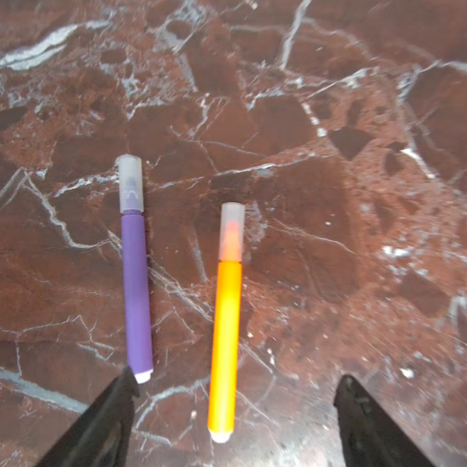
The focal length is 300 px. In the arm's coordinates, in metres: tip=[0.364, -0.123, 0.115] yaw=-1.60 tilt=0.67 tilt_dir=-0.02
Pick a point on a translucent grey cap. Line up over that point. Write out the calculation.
Translucent grey cap: at (127, 162)
Going straight down, the gripper lands at: (236, 341)
Offset right in the image ≈ -0.073 m
Offset up in the image ≈ 0.108 m
Image right, in the arm's axes = (cos(yaw), sin(yaw)) = (cos(-1.60), sin(-1.60)) = (-0.029, -1.000)
Image up, in the arm's axes = (-sin(yaw), cos(yaw)) = (1.000, -0.029)
Move = offset right × image right + offset up × image up = -0.073 × (-0.029, -1.000) + 0.108 × (1.000, -0.029) = (0.110, 0.070) m
New position = tip + move = (0.364, -0.123) + (0.110, 0.070) = (0.474, -0.053) m
Length of the move = √(0.110² + 0.070²) = 0.130 m
Lined up already (within 0.02 m)? 0.130 ≥ 0.02, so no
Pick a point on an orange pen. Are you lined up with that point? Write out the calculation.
Orange pen: at (228, 296)
Going straight down, the gripper lands at: (236, 341)
Offset right in the image ≈ -0.005 m
Offset up in the image ≈ 0.025 m
Image right, in the arm's axes = (cos(yaw), sin(yaw)) = (cos(-1.60), sin(-1.60)) = (-0.029, -1.000)
Image up, in the arm's axes = (-sin(yaw), cos(yaw)) = (1.000, -0.029)
Move = offset right × image right + offset up × image up = -0.005 × (-0.029, -1.000) + 0.025 × (1.000, -0.029) = (0.025, 0.004) m
New position = tip + move = (0.364, -0.123) + (0.025, 0.004) = (0.389, -0.119) m
Length of the move = √(0.025² + 0.004²) = 0.025 m
Lined up (within 0.02 m)? 0.025 ≥ 0.02, so no
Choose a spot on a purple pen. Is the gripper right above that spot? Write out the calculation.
Purple pen: at (136, 283)
Going straight down, the gripper lands at: (236, 341)
Offset right in the image ≈ -0.064 m
Offset up in the image ≈ 0.033 m
Image right, in the arm's axes = (cos(yaw), sin(yaw)) = (cos(-1.60), sin(-1.60)) = (-0.029, -1.000)
Image up, in the arm's axes = (-sin(yaw), cos(yaw)) = (1.000, -0.029)
Move = offset right × image right + offset up × image up = -0.064 × (-0.029, -1.000) + 0.033 × (1.000, -0.029) = (0.035, 0.063) m
New position = tip + move = (0.364, -0.123) + (0.035, 0.063) = (0.399, -0.060) m
Length of the move = √(0.035² + 0.063²) = 0.072 m
Lined up (within 0.02 m)? 0.072 ≥ 0.02, so no
